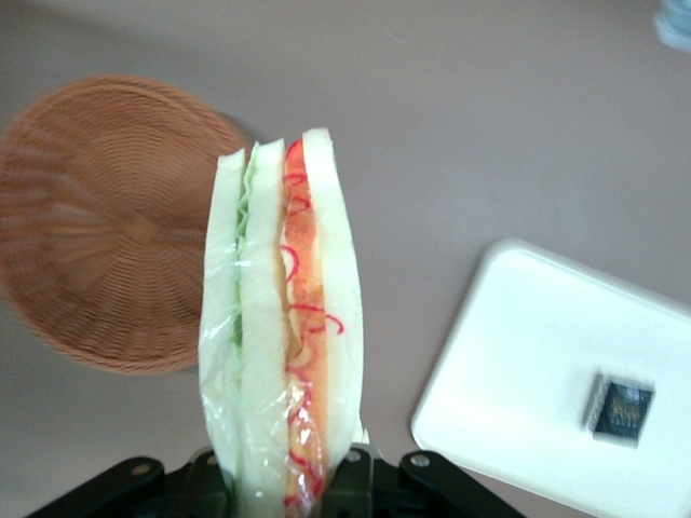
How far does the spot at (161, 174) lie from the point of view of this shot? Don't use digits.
Forty-four centimetres
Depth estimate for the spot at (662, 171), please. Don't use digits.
Forty-five centimetres
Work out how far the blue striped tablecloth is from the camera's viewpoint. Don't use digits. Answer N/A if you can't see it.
N/A
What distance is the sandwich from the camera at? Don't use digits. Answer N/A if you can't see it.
Eleven centimetres
